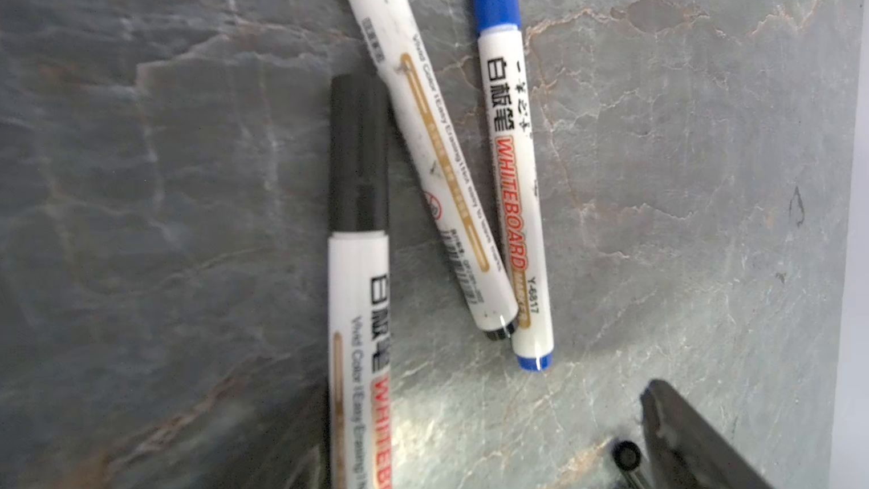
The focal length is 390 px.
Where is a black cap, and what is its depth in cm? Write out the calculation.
Position in the image: (356, 158)
Endpoints: (330, 152), (386, 152)
Size in the image = 386 - 330 = 56 px
Actual size ~ 1.3 cm
Depth = focal length * actual size / size in the image = 390 * 1.3 / 56 = 9.1 cm
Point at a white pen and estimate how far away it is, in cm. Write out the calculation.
Position in the image: (360, 415)
Endpoints: (328, 305), (389, 305)
Size in the image = 389 - 328 = 61 px
Actual size ~ 1.4 cm
Depth = focal length * actual size / size in the image = 390 * 1.4 / 61 = 9.0 cm
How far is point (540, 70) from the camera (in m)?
0.14
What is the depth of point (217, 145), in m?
0.08
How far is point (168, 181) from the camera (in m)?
0.08
